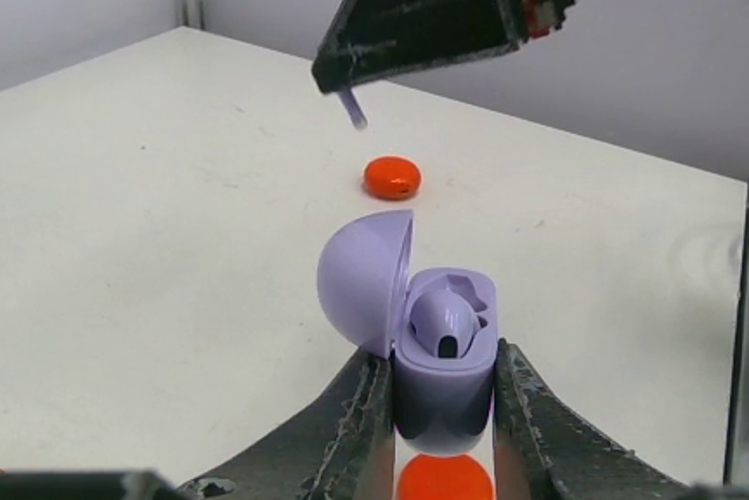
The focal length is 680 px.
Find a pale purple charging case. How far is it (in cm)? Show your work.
Position in the image: (371, 302)
Edge pixels: (359, 219), (486, 422)
Span in pixels = sqrt((486 - 359)^2 + (422 - 219)^2) = 239 px
Real span ≈ 4.8 cm
Distance = focal length * real span / span in pixels = 680 * 4.8 / 239 = 13.7 cm
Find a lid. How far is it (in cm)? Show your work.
Position in the image: (364, 259)
Edge pixels: (355, 343), (368, 215)
Span in pixels = sqrt((368 - 355)^2 + (343 - 215)^2) = 129 px
Real span ≈ 2.7 cm
Distance = focal length * real span / span in pixels = 680 * 2.7 / 129 = 14.2 cm
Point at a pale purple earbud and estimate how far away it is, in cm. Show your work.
Position in the image: (441, 316)
Edge pixels: (413, 307), (471, 338)
Span in pixels = sqrt((471 - 413)^2 + (338 - 307)^2) = 66 px
Real span ≈ 1.3 cm
Distance = focal length * real span / span in pixels = 680 * 1.3 / 66 = 13.4 cm
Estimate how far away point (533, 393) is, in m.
0.11
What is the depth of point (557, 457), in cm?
8.6
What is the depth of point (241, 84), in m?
0.73
